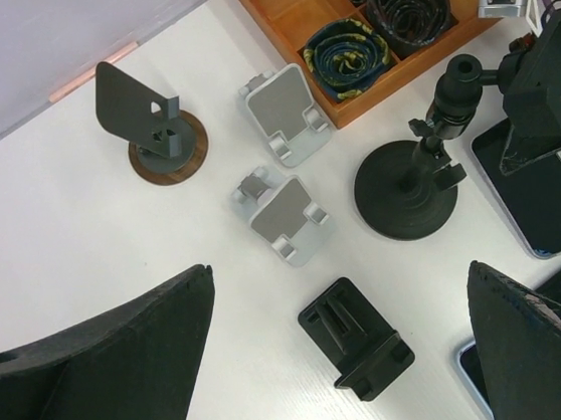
Prompt: To get closer to the dark phone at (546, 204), which way should the gripper slide sideways in the camera's view, left or right?
Response: right

Prompt: Suppose the image is mirrored so that its top and bottom trade places. Is the dark phone then on the left or right side?
Response: right

